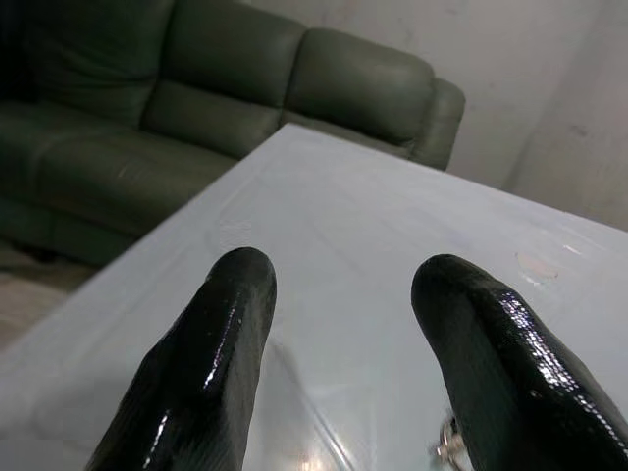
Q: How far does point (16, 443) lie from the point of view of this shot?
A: 143 mm
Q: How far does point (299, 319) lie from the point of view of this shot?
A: 260 mm
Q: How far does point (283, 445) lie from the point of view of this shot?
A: 177 mm
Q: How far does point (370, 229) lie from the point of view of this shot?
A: 440 mm
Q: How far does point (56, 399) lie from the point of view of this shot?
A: 161 mm
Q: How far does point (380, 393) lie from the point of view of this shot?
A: 223 mm
